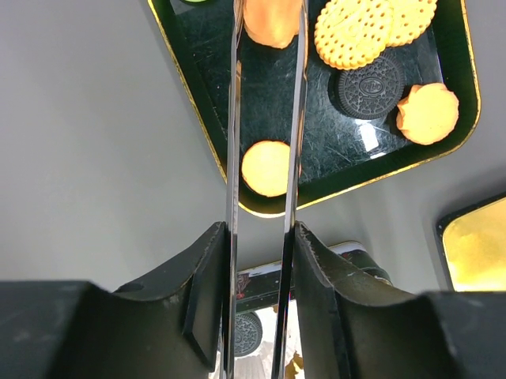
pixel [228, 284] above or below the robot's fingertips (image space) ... below
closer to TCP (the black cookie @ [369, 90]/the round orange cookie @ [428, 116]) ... black cookie
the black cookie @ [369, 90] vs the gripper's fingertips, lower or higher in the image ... higher
